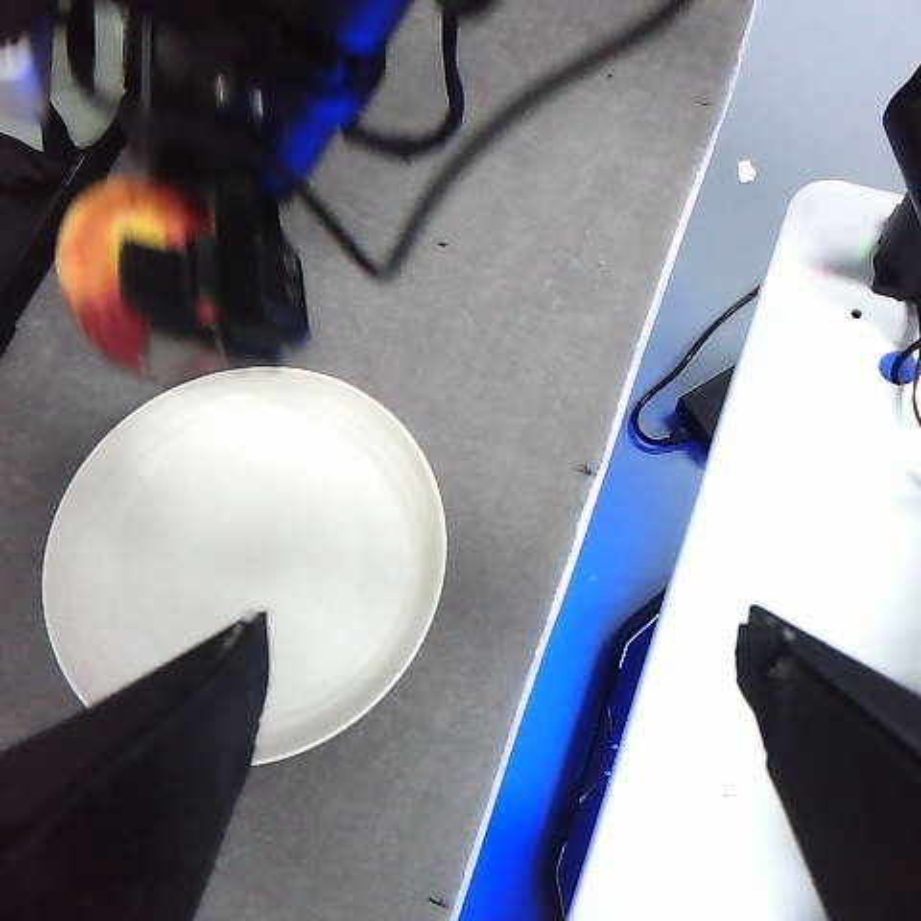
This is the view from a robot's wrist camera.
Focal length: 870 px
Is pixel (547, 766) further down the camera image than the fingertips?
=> Yes.
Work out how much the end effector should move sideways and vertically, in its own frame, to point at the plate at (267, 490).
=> Left by 5.0 inches and down by 4.1 inches.
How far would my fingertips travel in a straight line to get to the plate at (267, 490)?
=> 13.9 inches.
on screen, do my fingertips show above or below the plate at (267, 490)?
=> Below.
